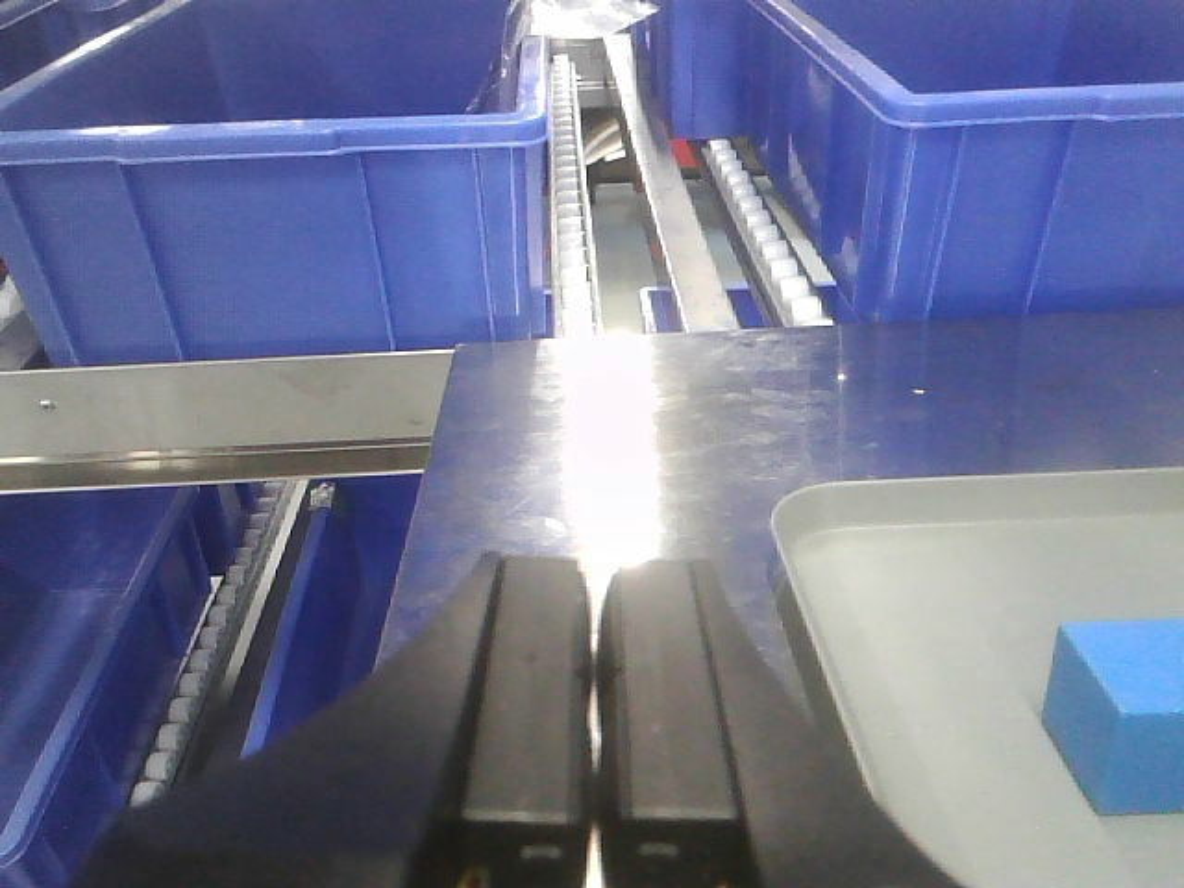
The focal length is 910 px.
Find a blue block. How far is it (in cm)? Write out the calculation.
Position in the image: (1116, 683)
Edge pixels: (1113, 622), (1113, 813)
Apparent size = 813 − 622 = 191 px
Real size ≈ 4.6 cm
Distance from the camera = focal length × real size / apparent size = 910 × 4.6 / 191 = 21.9 cm
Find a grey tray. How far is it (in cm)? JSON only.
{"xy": [935, 587], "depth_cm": 34.2}
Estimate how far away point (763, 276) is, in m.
0.720
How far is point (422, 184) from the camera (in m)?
0.527
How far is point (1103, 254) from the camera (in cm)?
55.3
